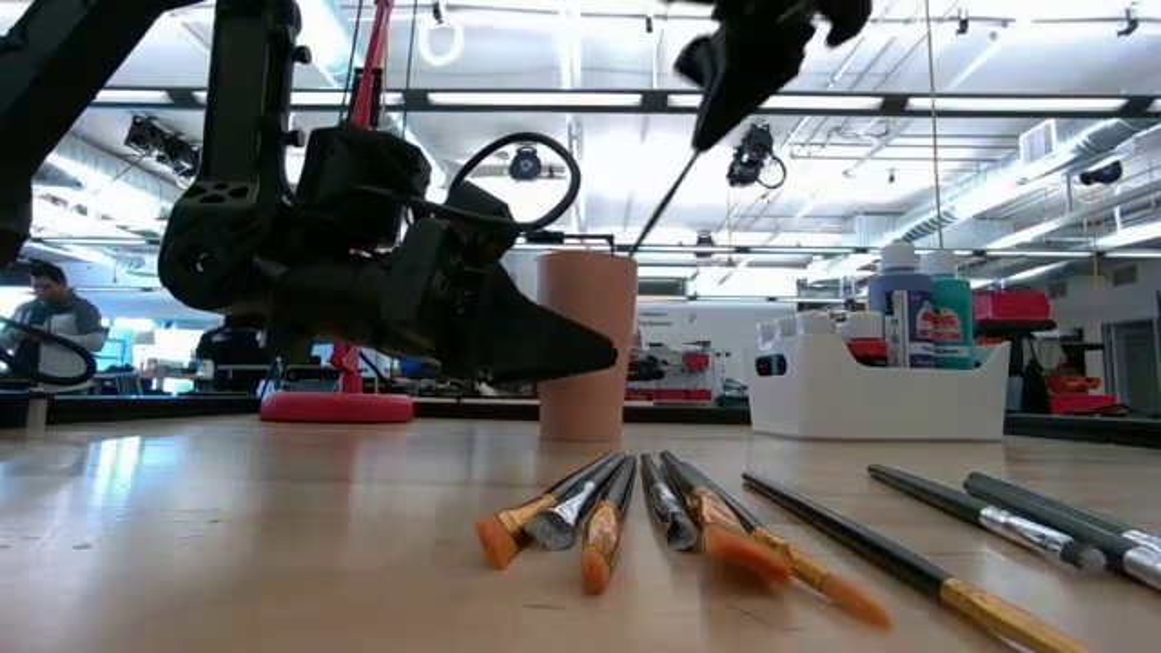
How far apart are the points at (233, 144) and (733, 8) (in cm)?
34.2
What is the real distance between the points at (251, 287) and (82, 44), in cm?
20.2
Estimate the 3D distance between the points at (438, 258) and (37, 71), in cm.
32.2
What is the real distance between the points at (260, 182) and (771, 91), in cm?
34.1
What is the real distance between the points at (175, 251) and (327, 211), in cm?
8.7
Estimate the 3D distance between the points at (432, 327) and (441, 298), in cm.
4.6
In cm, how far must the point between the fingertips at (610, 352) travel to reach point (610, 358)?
1.1
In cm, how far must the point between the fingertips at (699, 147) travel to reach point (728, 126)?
2.4
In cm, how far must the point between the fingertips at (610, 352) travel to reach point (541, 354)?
4.3
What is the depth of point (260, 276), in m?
0.36
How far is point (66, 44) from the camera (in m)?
0.38
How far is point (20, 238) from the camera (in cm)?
40.8
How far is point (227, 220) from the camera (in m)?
0.34
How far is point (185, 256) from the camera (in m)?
0.34
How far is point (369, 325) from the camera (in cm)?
34.2
